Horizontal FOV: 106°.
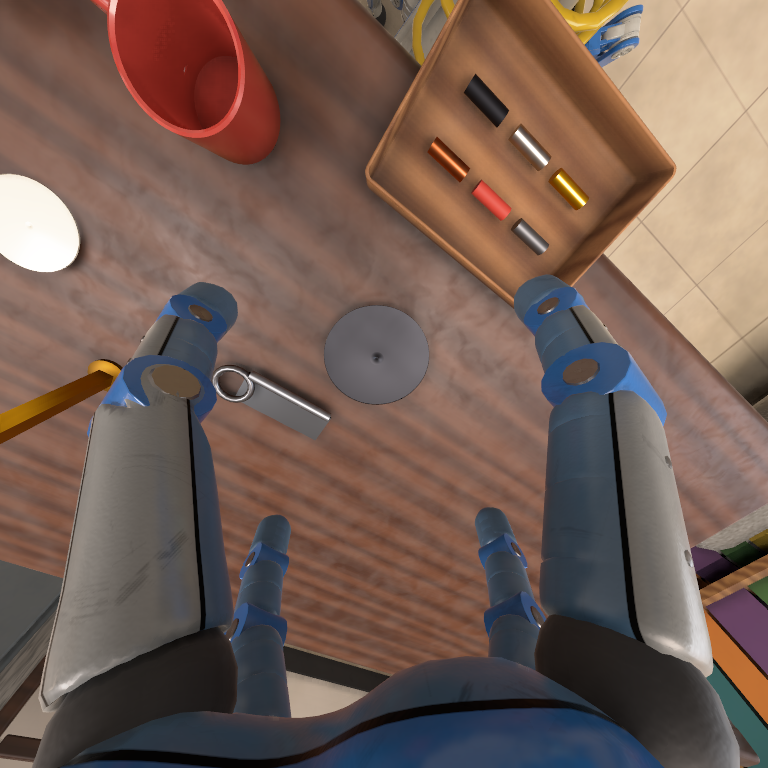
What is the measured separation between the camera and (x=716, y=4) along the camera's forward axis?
0.769m

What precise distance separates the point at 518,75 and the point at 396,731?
386mm

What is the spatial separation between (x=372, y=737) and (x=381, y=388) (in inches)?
13.60

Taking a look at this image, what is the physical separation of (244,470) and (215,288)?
1.311 ft

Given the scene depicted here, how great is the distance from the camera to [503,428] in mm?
411

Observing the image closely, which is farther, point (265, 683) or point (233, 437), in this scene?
point (233, 437)

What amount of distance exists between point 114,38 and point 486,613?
1.206 feet

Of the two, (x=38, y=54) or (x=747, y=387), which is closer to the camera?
(x=38, y=54)

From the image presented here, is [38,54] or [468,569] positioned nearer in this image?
[38,54]

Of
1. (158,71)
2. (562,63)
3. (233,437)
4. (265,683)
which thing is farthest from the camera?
(233,437)

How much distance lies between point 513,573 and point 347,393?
0.276 meters

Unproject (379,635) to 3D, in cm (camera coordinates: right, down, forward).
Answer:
(-1.0, 57.0, 65.0)

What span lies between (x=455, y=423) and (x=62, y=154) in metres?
0.499

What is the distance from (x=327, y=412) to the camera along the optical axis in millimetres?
375

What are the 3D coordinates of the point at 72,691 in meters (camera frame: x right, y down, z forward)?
(-0.035, 0.035, 0.032)

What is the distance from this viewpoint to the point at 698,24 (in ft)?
2.575

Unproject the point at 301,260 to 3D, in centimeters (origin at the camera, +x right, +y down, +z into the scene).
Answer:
(-8.9, -13.3, 30.8)

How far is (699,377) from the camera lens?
0.382m

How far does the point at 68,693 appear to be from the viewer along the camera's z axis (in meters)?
0.033

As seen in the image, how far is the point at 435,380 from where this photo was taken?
37.5cm

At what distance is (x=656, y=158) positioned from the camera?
0.809ft

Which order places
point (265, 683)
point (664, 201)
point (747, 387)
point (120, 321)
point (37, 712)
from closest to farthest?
point (265, 683), point (120, 321), point (664, 201), point (747, 387), point (37, 712)

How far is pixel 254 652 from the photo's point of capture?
0.091m
